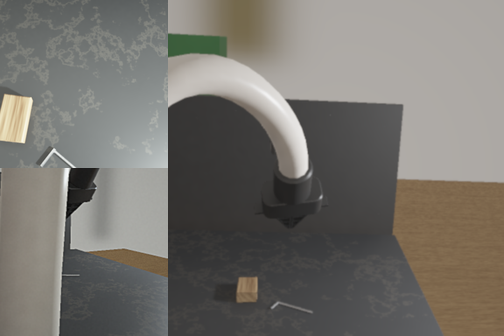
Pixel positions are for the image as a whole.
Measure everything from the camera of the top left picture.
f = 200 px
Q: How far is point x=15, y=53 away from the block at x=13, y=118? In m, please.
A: 0.120 meters
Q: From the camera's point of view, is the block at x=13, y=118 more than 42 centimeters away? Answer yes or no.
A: no
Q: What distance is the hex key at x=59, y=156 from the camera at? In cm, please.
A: 29.3 centimeters
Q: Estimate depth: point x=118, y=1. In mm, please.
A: 407 millimeters
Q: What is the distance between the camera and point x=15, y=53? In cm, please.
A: 34.0 centimeters
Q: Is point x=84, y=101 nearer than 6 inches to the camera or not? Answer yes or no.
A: no
